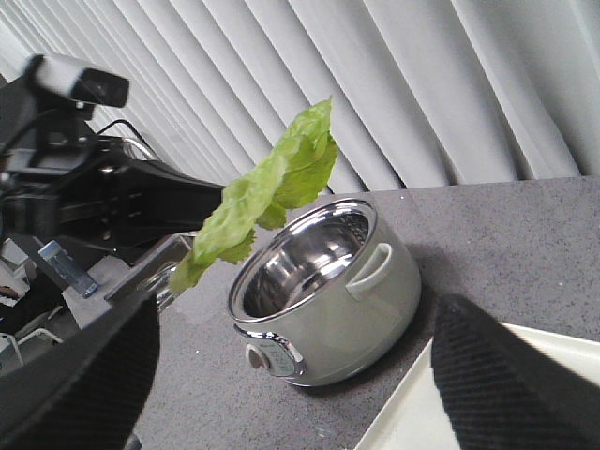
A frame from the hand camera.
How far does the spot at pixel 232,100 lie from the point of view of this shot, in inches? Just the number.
43.3
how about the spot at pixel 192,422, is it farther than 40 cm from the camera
yes
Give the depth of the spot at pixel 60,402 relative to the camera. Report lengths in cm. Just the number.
6.9
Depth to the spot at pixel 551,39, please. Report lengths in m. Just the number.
0.568
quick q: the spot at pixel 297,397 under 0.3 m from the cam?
no
